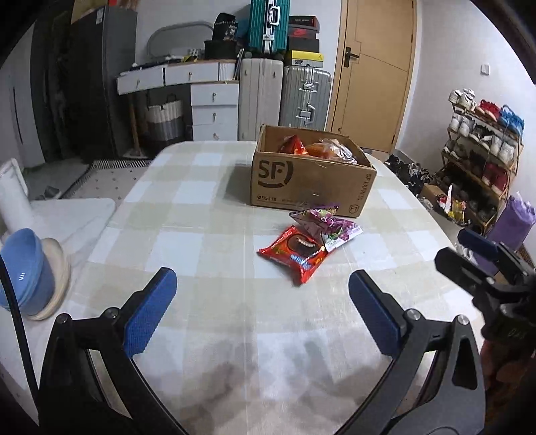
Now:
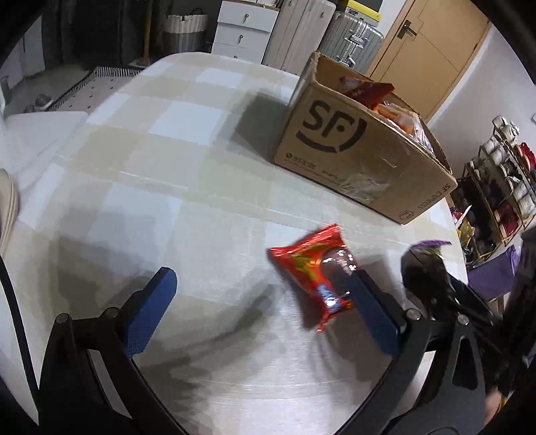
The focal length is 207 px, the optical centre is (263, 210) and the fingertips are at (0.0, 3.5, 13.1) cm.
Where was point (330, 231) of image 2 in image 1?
[292, 229]
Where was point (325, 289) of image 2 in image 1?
[294, 256]
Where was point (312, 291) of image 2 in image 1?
[288, 261]
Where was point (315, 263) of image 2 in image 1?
[284, 245]
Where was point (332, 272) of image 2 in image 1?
[295, 246]
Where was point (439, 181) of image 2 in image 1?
[359, 175]
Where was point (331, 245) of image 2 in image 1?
[292, 234]
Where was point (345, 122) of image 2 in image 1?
[280, 166]
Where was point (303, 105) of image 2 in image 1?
[255, 165]
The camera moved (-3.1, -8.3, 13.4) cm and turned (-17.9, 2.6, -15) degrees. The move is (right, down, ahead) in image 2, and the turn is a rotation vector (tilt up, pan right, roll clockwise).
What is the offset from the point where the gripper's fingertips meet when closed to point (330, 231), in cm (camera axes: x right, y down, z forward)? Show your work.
In image 1: (292, 229)
Lens distortion: small
With the camera's turn undone = (292, 229) rotated by (17.9, -2.6, 15) degrees = (285, 170)
Disparity in y = 170 - 231 = -61 px
Pixels from centre = 170 - 210 = -40 px
Depth = (focal length * move down - pixels from centre * move ahead) / disparity = (207 * (-8.3) - (-40) * 13.4) / (-61) = (-1718.1 - (-536)) / (-61) = -1182.1 / (-61) = 19.4 cm
Right of the camera: about 6.5 cm
Down from the camera: about 2.0 cm
From the fingertips = (right, down, depth) - fingertips = (6.5, 2.0, 19.4) - (0.0, 3.5, 13.1) = (6.5, -1.5, 6.3) cm
Would the fingertips close on that exact spot? no
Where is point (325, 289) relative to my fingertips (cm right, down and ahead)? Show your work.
In image 1: (294, 256)
Lens distortion: small
With the camera's turn undone = (294, 256) rotated by (17.9, -2.6, 15) degrees = (280, 196)
Disparity in y = 196 - 289 = -93 px
Pixels from centre = 196 - 210 = -14 px
Depth = (focal length * move down - pixels from centre * move ahead) / disparity = (207 * (-8.3) - (-14) * 13.4) / (-93) = (-1718.1 - (-187.6)) / (-93) = -1530.5 / (-93) = 16.5 cm
Right of the camera: about 5.5 cm
Down from the camera: about 6.9 cm
From the fingertips = (right, down, depth) - fingertips = (5.5, 6.9, 16.5) - (0.0, 3.5, 13.1) = (5.5, 3.4, 3.4) cm
Would the fingertips close on that exact spot? no
